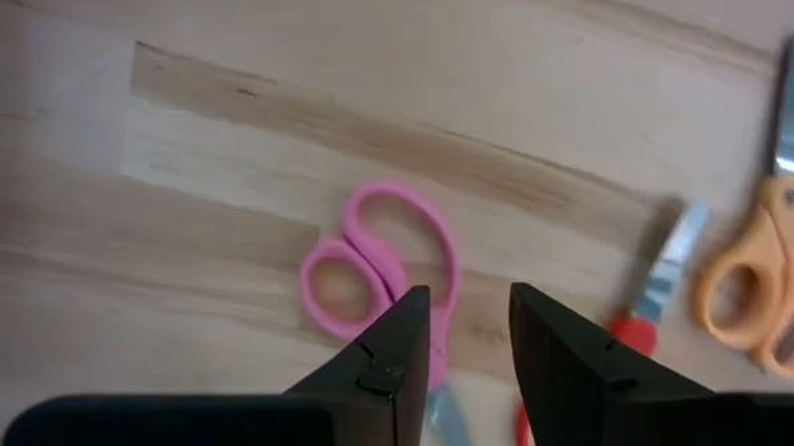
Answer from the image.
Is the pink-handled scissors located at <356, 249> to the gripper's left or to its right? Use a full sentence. With the gripper as reference, the pink-handled scissors located at <356, 249> sits to the left.
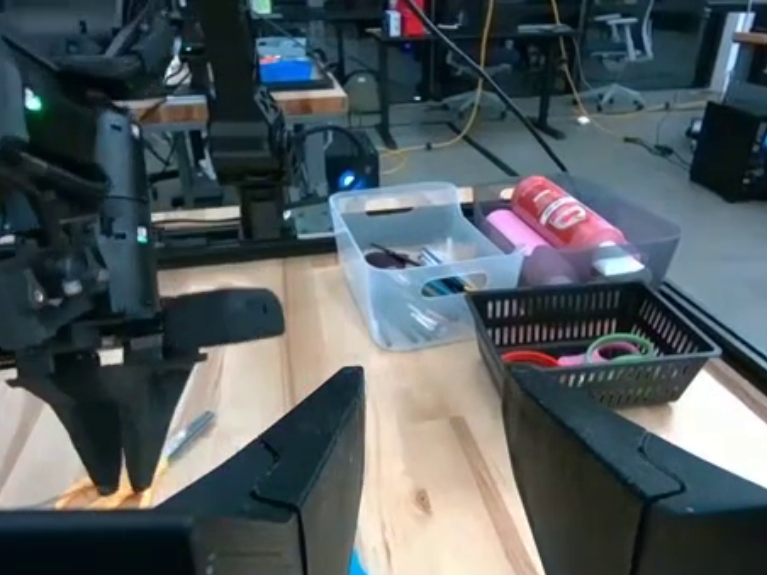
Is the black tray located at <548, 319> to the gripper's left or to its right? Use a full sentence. With the gripper as reference, the black tray located at <548, 319> sits to the right.
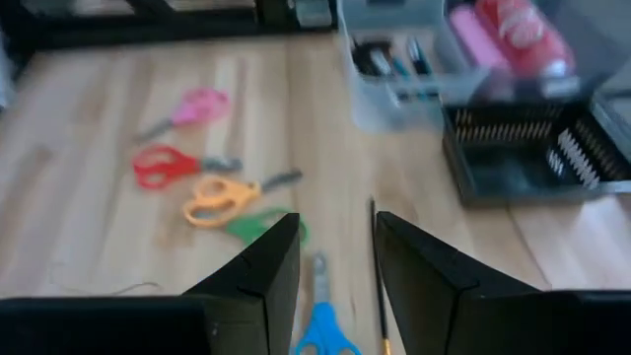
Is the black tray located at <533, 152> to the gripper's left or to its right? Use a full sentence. With the gripper as reference, the black tray located at <533, 152> sits to the right.
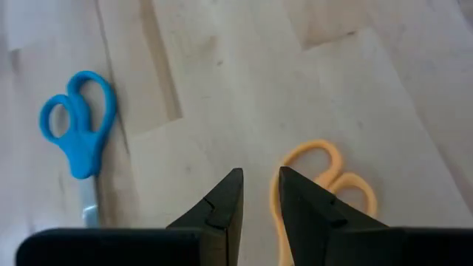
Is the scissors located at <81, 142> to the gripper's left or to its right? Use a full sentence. With the gripper as reference, the scissors located at <81, 142> sits to the left.
